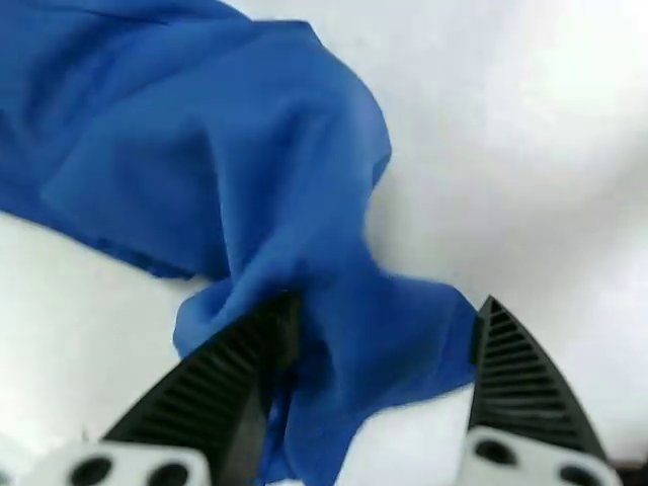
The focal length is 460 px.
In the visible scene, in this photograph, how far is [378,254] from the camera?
0.18 m

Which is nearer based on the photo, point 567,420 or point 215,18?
point 567,420

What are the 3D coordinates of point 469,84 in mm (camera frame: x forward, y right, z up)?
(155, 52, 51)

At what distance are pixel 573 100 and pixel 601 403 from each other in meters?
0.12

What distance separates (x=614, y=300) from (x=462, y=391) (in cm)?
6.7

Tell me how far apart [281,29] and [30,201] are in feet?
0.38

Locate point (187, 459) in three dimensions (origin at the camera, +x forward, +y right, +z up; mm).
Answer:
(72, -20, -35)

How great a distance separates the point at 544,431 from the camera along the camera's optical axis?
78 mm

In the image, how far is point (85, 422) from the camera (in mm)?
212

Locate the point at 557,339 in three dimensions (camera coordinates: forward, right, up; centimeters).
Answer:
(17.9, 9.4, -4.0)

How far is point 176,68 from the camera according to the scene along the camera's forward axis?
15.1 cm

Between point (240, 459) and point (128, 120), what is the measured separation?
0.363 feet

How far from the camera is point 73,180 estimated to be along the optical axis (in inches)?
6.26

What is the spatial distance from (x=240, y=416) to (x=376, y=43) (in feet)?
0.41

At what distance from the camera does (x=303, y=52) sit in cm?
14.6

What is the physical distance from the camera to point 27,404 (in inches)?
8.35

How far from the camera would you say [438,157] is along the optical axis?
0.16 meters

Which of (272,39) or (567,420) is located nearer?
(567,420)

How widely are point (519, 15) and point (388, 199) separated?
72mm

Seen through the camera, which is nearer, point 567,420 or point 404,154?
point 567,420

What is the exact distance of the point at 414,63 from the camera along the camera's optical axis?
0.507 ft
